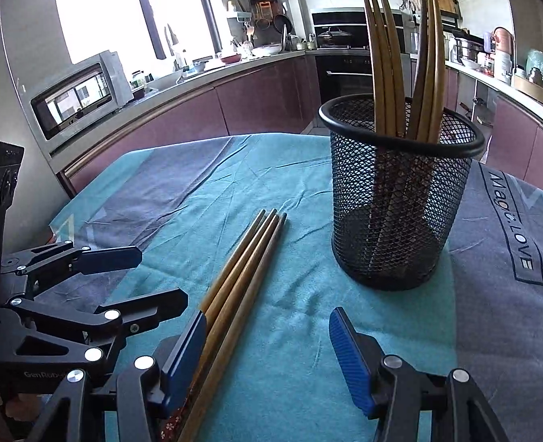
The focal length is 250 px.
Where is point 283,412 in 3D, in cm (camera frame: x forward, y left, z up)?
(9.5, -0.6, -9.3)

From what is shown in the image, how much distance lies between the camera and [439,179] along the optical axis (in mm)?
89

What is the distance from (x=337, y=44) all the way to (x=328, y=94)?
1.719ft

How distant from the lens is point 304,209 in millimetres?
212

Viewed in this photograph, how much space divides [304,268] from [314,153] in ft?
0.535

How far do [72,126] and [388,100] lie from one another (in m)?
0.888

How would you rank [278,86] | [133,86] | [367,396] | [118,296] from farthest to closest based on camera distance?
[278,86] → [133,86] → [118,296] → [367,396]

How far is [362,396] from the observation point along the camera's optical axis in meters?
0.064

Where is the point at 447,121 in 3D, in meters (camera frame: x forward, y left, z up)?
(0.116, -0.107, 0.065)

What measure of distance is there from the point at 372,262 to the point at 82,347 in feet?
0.497

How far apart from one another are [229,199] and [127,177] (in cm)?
22.9

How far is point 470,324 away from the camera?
105mm

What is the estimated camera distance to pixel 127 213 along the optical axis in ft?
0.879

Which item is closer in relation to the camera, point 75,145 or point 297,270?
point 297,270

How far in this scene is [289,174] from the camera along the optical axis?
25.7cm

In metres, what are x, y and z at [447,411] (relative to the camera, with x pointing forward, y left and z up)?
(0.044, -0.056, -0.056)

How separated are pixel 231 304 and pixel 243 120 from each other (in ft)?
3.983

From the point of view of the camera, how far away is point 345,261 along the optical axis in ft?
0.507

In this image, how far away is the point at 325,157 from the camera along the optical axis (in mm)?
272

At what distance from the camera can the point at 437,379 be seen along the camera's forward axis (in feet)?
0.201

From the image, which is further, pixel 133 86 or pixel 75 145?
pixel 133 86

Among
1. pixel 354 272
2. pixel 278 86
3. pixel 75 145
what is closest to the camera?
pixel 354 272

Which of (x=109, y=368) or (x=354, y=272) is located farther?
(x=354, y=272)
